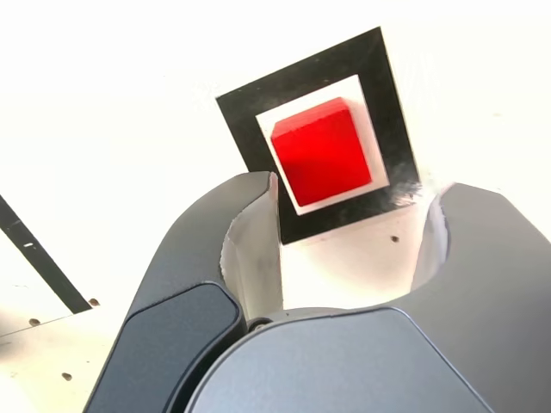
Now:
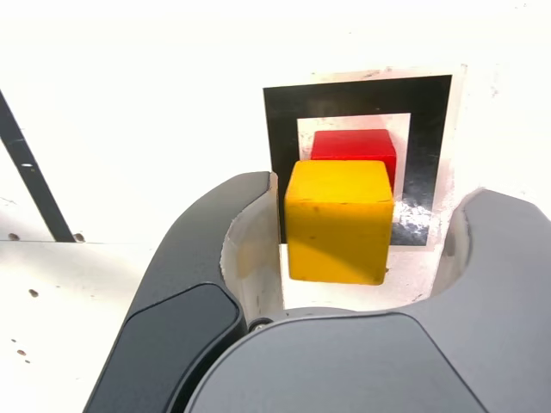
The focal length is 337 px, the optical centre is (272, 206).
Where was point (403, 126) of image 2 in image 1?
[354, 88]
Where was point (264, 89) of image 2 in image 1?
[217, 99]
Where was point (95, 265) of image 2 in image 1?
[117, 326]
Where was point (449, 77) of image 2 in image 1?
[378, 28]
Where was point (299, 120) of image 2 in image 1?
[257, 117]
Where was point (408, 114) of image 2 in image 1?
[355, 76]
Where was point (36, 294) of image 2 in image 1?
[69, 377]
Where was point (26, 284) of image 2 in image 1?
[57, 368]
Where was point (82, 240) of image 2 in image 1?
[97, 304]
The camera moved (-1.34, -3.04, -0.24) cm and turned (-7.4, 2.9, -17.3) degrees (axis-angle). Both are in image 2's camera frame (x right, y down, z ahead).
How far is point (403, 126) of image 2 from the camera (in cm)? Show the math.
In image 1: (354, 88)
Lens distortion: small
Corrected for the turn = (354, 88) rotated by (7.4, -2.9, 17.3) degrees = (379, 68)
Disparity in y = 68 - 126 = -58 px
Pixels from centre = 68 - 206 = -138 px
Depth = (focal length · move down - pixels from centre · move ahead) / disparity = (337 · (-3.04) - (-138) · (-0.24)) / (-58) = (-1024.48 - 33.12) / (-58) = -1057.6 / (-58) = 18.2 cm
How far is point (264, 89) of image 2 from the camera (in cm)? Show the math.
In image 1: (217, 99)
Lens distortion: small
Corrected for the turn = (217, 99) rotated by (7.4, -2.9, 17.3) degrees = (239, 33)
Disparity in y = 33 - 89 = -56 px
Pixels from centre = 33 - 206 = -173 px
Depth = (focal length · move down - pixels from centre · move ahead) / disparity = (337 · (-3.04) - (-173) · (-0.24)) / (-56) = (-1024.48 - 41.52) / (-56) = -1066 / (-56) = 19.0 cm
